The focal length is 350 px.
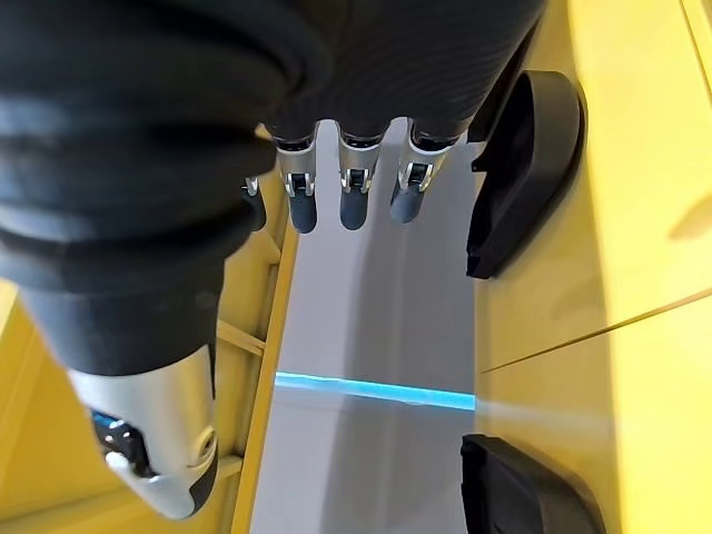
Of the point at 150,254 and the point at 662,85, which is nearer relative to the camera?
the point at 150,254

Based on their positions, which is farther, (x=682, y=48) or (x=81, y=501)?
(x=81, y=501)

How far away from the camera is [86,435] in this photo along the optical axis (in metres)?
0.228

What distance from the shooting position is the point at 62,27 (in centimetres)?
3.7

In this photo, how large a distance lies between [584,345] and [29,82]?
0.939 feet

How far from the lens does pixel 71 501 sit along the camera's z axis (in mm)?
218

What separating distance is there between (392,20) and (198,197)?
0.152 ft

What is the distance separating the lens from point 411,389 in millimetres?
661

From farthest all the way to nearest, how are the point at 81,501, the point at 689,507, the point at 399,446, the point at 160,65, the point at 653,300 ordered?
1. the point at 399,446
2. the point at 81,501
3. the point at 653,300
4. the point at 689,507
5. the point at 160,65

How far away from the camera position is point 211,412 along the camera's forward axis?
0.083 metres

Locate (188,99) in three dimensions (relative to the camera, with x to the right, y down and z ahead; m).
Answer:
(-0.020, -0.025, 0.048)

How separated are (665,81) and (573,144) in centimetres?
7.5

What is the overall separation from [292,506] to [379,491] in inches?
6.30

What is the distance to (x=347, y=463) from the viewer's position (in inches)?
25.05

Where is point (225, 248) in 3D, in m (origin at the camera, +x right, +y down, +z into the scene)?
(-0.020, -0.006, 0.062)

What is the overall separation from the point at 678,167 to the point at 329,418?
2.009ft

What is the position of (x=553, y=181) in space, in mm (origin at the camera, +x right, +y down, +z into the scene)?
(165, -78, 271)

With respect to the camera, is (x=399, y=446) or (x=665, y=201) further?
(x=399, y=446)

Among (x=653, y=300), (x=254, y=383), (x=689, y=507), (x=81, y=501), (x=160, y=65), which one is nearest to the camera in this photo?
(x=160, y=65)

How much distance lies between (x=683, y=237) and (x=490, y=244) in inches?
7.31

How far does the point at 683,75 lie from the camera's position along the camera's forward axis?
0.560ft

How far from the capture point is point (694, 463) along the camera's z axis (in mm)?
148

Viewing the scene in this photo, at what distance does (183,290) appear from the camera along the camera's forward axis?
2.36 inches
